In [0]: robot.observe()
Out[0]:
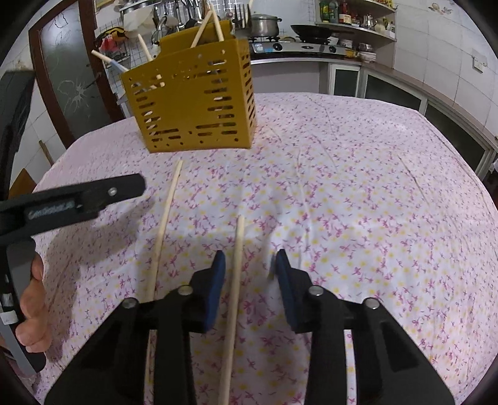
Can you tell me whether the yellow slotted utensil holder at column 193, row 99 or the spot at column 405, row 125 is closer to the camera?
the yellow slotted utensil holder at column 193, row 99
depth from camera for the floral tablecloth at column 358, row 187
Estimated at 162 millimetres.
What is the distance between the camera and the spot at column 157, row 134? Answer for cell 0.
It's about 222 millimetres away.
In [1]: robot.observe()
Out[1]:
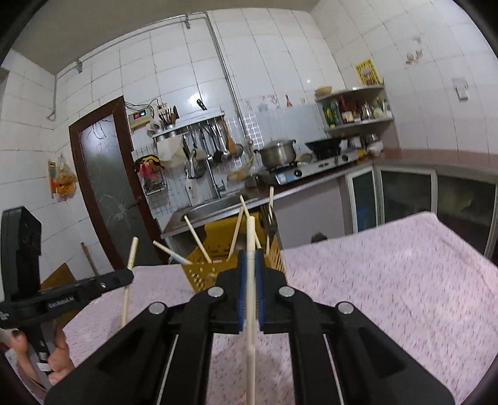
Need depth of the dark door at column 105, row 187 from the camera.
About 1306 millimetres from the camera.
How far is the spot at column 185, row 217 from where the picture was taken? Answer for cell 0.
Depth: 163 millimetres.
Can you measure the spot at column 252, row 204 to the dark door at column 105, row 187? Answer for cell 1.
Just about 1293 millimetres.
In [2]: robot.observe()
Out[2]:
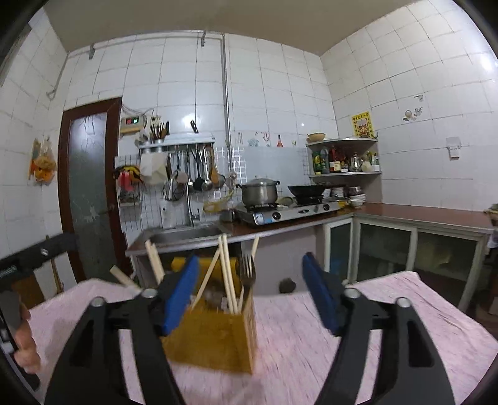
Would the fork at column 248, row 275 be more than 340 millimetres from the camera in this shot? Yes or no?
no
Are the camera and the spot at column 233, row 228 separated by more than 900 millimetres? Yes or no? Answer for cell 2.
yes
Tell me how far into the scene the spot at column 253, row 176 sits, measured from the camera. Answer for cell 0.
The camera is 186 millimetres from the spot at column 253, row 176.
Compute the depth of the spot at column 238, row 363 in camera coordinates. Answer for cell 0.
Looks like 85 millimetres.
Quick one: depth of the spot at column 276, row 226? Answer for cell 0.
Somewhere near 146 millimetres.
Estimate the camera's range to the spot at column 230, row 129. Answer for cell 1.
Maybe 1481 millimetres.
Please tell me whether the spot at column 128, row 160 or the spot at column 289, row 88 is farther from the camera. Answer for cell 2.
I think the spot at column 289, row 88.
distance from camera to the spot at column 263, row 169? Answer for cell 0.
193 millimetres from the camera.
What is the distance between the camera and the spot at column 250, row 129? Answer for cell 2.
I'd say 1592 millimetres.
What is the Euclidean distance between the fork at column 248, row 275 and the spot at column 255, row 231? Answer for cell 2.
About 798 millimetres.
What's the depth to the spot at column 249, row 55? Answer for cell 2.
I'd estimate 1551 millimetres.
